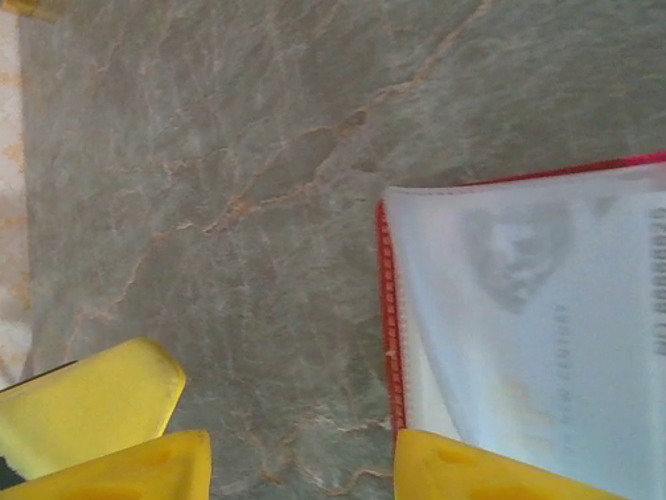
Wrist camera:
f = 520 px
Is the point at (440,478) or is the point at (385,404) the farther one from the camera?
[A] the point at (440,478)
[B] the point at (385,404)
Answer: B
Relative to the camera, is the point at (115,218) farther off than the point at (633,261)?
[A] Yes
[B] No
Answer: A
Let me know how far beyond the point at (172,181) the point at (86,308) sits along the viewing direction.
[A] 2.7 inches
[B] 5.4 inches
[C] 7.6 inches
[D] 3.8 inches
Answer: D
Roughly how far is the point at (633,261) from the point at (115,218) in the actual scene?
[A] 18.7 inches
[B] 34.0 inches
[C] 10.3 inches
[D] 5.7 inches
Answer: C
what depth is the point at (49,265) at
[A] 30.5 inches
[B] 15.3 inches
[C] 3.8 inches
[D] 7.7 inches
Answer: B
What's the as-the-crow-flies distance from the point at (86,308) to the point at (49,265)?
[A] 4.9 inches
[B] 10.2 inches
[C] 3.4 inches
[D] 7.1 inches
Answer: C
